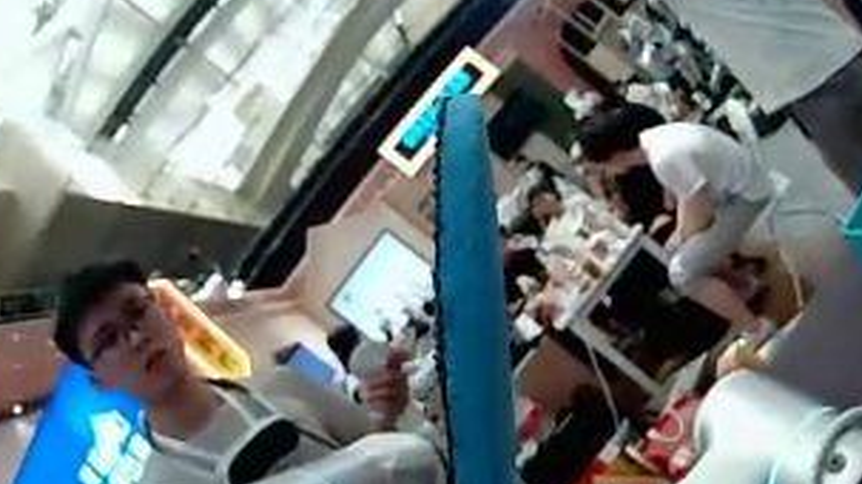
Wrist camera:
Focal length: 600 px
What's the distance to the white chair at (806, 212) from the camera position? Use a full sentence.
The white chair at (806, 212) lies at roughly 2804 mm from the camera.
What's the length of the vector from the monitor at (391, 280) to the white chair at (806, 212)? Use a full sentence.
The distance separating the monitor at (391, 280) and the white chair at (806, 212) is roughly 5704 mm.
